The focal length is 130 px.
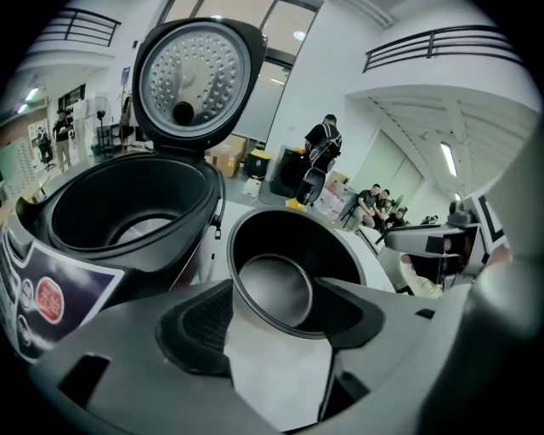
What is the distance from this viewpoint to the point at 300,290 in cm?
27.4

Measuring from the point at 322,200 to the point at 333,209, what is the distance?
29.3 centimetres

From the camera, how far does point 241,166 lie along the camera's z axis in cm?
287.5

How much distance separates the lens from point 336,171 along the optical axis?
9.451 ft

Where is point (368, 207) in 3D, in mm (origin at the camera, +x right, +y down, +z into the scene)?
(2195, -222, 2552)

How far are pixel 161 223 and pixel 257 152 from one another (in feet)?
8.197

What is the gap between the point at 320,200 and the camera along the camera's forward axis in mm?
2552

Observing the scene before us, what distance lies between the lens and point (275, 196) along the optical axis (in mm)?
2292

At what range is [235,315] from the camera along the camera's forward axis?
19.7cm

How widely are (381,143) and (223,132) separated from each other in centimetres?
412.4

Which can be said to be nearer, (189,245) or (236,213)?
(189,245)

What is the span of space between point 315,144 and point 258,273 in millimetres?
1599

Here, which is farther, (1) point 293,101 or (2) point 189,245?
(1) point 293,101

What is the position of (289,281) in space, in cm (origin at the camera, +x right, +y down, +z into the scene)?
(3.9, 15.2, 28.4)

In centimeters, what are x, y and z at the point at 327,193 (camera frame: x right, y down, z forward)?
(110.3, -48.6, 244.7)

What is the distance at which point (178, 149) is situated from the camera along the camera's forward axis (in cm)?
21.3

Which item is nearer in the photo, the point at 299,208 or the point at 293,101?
the point at 299,208

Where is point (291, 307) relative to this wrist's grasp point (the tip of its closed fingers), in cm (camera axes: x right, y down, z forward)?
(3.3, 13.8, 12.9)

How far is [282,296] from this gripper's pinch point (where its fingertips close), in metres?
0.186

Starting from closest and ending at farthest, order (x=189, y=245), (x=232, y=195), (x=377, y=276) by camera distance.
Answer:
(x=189, y=245) → (x=377, y=276) → (x=232, y=195)

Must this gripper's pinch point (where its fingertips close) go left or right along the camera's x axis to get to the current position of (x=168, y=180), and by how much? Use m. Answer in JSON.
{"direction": "left", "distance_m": 0.218}

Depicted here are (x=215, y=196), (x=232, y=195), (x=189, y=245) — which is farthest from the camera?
(x=232, y=195)

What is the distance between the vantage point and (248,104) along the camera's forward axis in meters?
2.156

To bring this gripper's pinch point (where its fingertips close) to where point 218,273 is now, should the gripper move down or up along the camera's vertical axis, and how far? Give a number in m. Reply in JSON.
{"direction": "down", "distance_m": 0.067}

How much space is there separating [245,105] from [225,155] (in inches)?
85.33

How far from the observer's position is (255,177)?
257.3 cm

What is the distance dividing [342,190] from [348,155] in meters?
0.917
